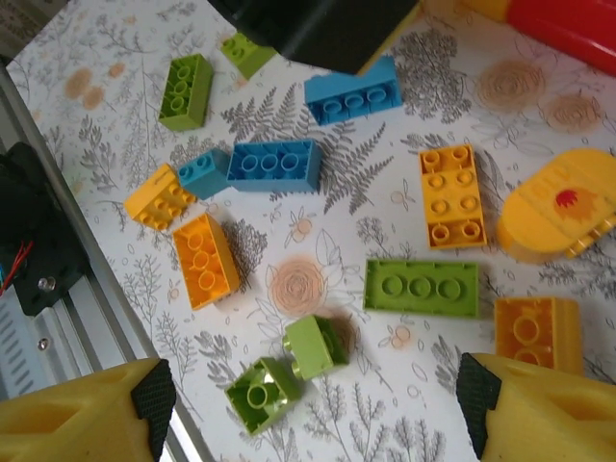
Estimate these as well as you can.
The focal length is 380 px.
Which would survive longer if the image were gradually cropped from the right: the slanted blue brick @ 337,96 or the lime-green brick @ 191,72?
the lime-green brick
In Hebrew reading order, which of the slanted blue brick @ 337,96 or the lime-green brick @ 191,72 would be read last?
the lime-green brick
